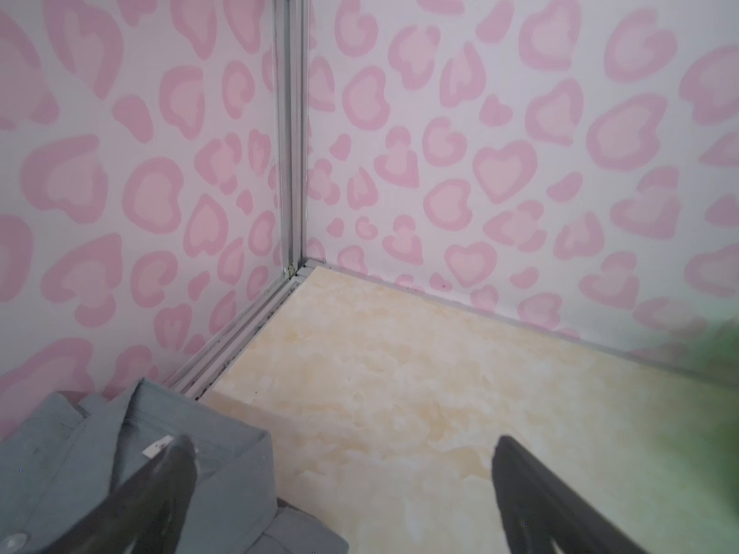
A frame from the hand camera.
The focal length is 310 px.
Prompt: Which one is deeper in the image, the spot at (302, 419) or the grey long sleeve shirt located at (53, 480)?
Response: spot at (302, 419)

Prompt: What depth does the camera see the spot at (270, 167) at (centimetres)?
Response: 45.6

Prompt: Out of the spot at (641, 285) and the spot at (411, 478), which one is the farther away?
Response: spot at (641, 285)

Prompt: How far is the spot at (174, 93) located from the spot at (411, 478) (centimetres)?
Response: 40.2

